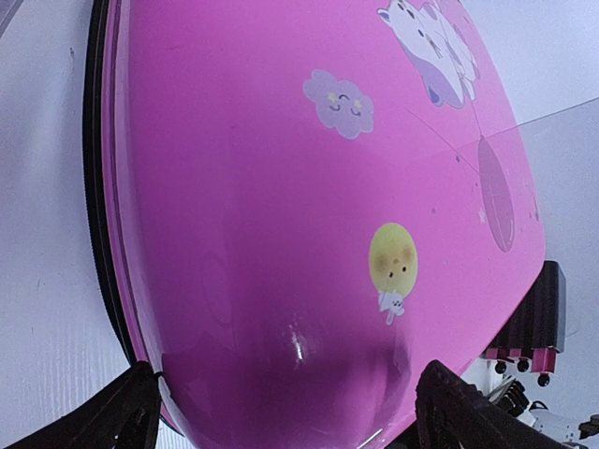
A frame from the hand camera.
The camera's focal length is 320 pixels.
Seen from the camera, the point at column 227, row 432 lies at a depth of 8 cm.
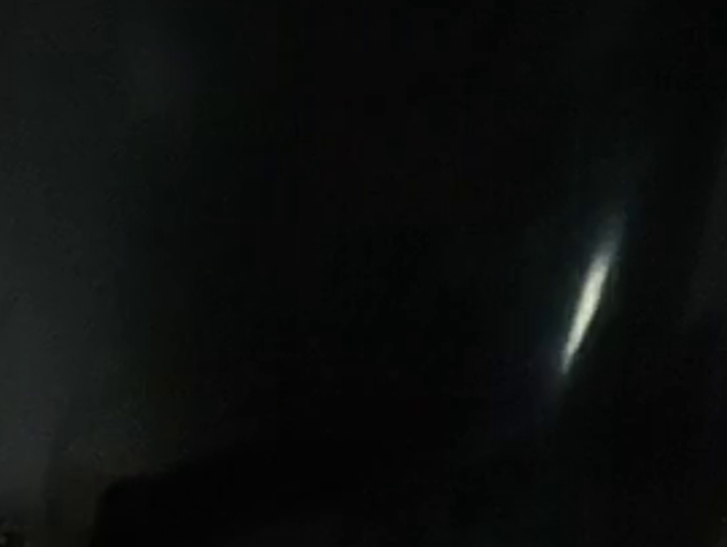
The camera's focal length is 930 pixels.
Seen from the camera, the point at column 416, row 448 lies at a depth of 8 cm.
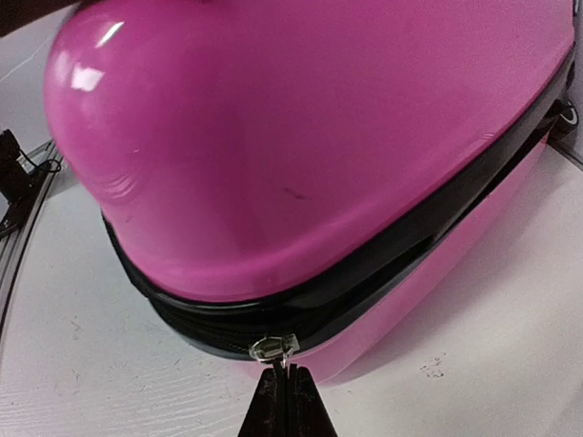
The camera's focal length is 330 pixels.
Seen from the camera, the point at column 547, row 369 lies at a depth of 16 cm.
